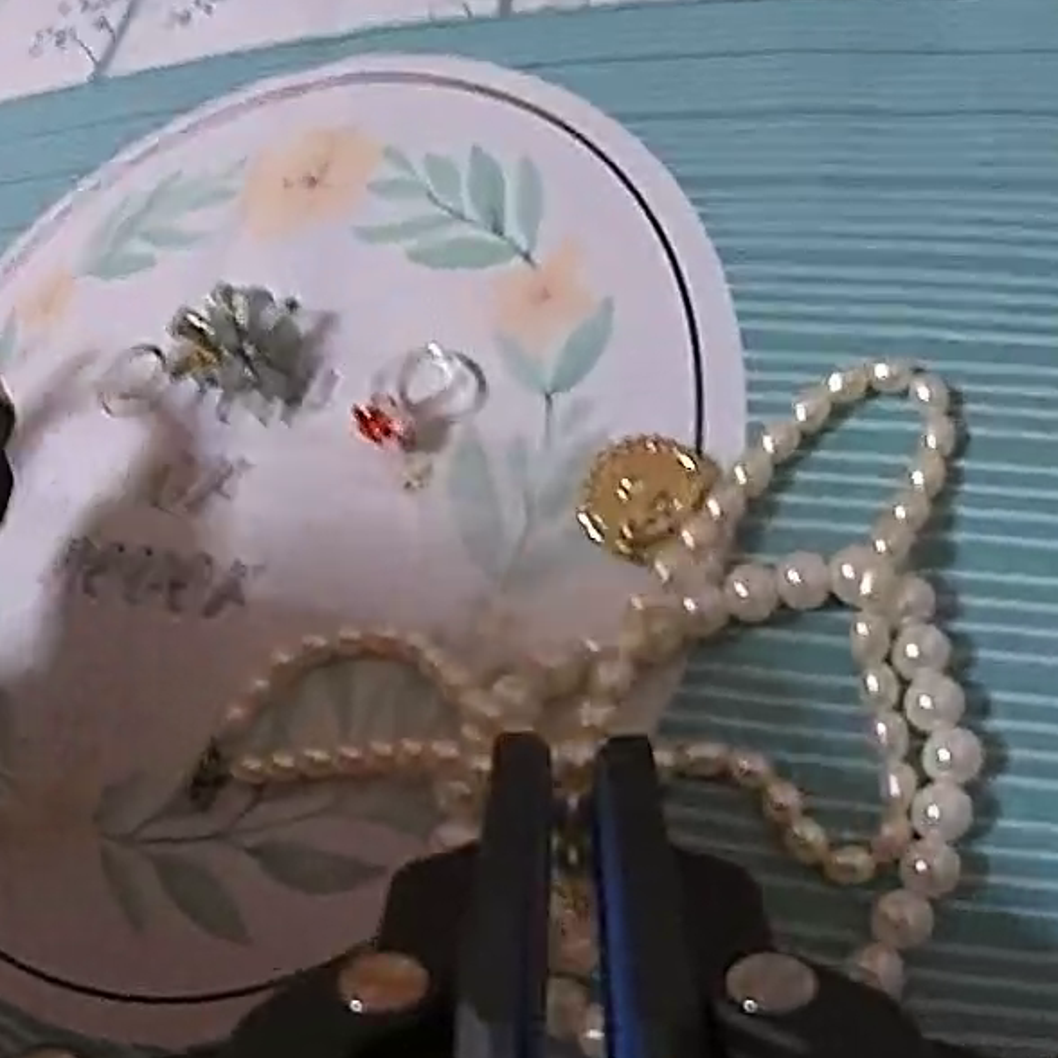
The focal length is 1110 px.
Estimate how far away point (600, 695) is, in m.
0.152
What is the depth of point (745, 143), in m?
0.192
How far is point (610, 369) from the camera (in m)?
0.178
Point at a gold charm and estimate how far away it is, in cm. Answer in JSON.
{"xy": [646, 479], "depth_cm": 16.4}
